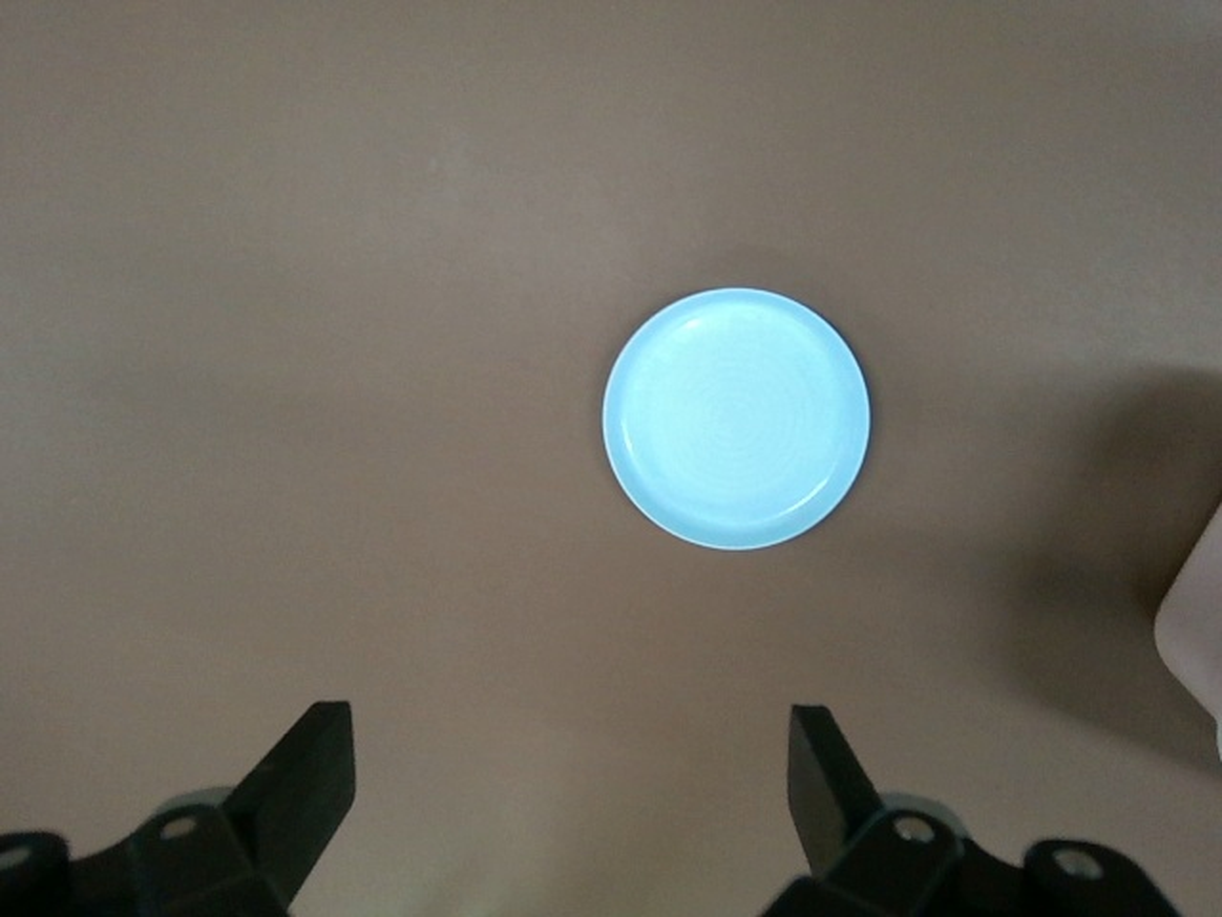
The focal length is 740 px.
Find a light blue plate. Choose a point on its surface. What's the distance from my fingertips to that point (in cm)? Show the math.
Where the fingertips would meet: at (570, 746), depth ≈ 16.4 cm
Light blue plate: at (736, 409), depth ≈ 53.1 cm
Ahead = object depth - fingertip depth = 53.1 - 16.4 = 36.7 cm
Right of the fingertips ≈ 9.6 cm
Down from the fingertips ≈ -10.3 cm
Total distance = sqrt(ahead^2 + right^2 + down^2) = sqrt(36.7^2 + 9.6^2 + (-10.3)^2) = 39.3 cm
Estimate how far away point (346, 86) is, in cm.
54.8
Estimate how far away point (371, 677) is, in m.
0.65
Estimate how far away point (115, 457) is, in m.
0.66
